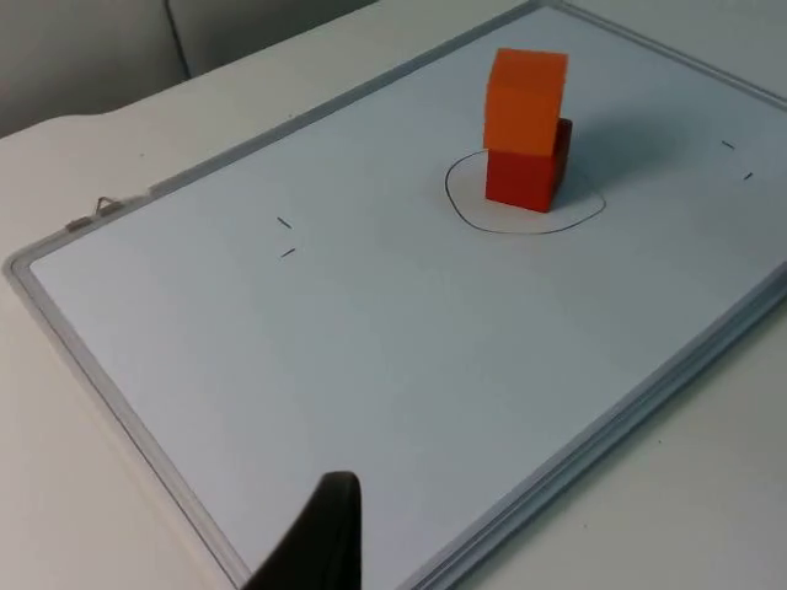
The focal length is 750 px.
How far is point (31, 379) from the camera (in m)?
0.50
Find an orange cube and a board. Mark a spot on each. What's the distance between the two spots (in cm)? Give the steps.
Orange cube: pixel (525, 79), depth ~ 50.7 cm
Board: pixel (290, 318), depth ~ 51.3 cm
Difference across the image ~ 22.5 cm
Depth difference = 51.3 - 50.7 = 0.6 cm
Distance = sqrt(difference across the image**2 + depth difference**2) = sqrt(22.5**2 + 0.6**2) = 22.5 cm
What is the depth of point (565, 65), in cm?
51.4
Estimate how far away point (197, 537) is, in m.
0.41
